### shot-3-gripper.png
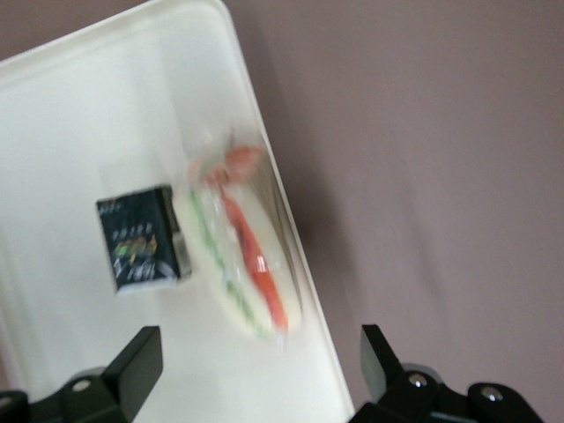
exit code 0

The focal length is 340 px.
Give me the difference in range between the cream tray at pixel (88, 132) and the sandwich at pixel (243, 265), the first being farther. The gap is 3.1 inches.
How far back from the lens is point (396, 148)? 10.1 inches from the camera.
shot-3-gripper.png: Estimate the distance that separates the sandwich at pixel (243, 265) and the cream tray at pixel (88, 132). The distance is about 7.4 inches.
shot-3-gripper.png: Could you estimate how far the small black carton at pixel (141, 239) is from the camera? I'd estimate 9.9 inches.
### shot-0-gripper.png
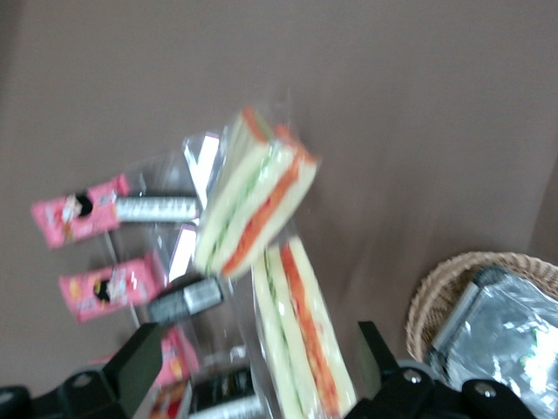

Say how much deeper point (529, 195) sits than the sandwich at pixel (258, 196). By about 9.7 inches.
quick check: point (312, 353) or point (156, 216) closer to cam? point (312, 353)
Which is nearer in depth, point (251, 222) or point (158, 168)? It looks like point (251, 222) is nearer.
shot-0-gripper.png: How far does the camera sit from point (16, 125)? It's about 17.3 inches away.
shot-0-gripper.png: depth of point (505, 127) 18.3 inches or so.
